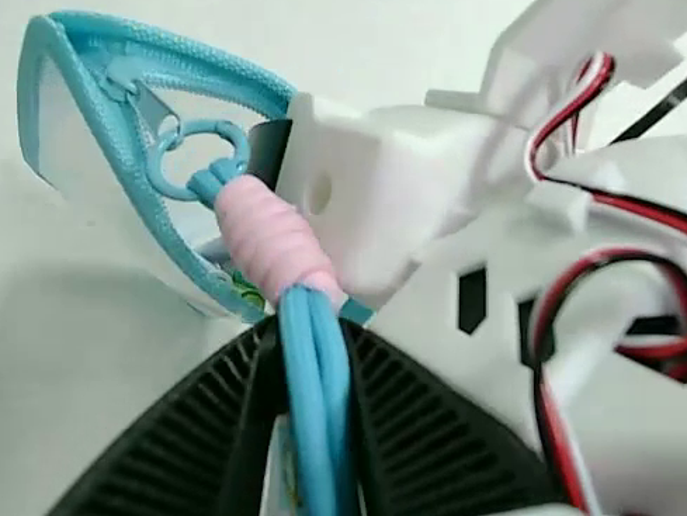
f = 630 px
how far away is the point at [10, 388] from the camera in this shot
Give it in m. 0.376
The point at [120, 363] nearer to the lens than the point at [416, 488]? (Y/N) N
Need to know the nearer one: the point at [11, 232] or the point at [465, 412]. point at [465, 412]
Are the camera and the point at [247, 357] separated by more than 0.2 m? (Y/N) N
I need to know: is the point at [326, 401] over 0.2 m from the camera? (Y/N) N
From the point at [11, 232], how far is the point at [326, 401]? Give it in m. 0.378
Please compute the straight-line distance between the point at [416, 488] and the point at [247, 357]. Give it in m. 0.046
